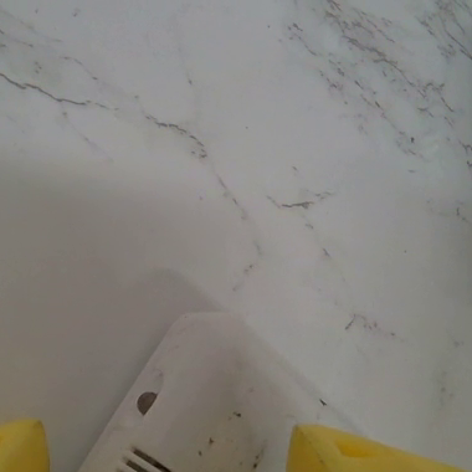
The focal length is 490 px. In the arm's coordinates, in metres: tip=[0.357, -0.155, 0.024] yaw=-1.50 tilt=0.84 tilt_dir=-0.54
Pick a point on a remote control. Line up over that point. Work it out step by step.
Remote control: at (198, 416)
Where the gripper would land: (169, 447)
Gap right in the picture ≈ 0.003 m
Gap up in the picture ≈ 0.007 m
Picture right, in the arm's axes = (cos(yaw), sin(yaw)) = (cos(-1.50), sin(-1.50)) = (0.071, -0.997)
Picture up, in the arm's axes = (-sin(yaw), cos(yaw)) = (0.997, 0.071)
Move = gap right × picture right + gap up × picture up = 0.003 × (0.071, -0.997) + 0.007 × (0.997, 0.071) = (0.007, -0.002) m
Goal = tip + move = (0.357, -0.155) + (0.007, -0.002) = (0.364, -0.157) m
Distance to move = √(0.007² + (-0.002)²) = 0.007 m
Lined up to begin with (within 0.02 m)? 0.007 < 0.02, so yes
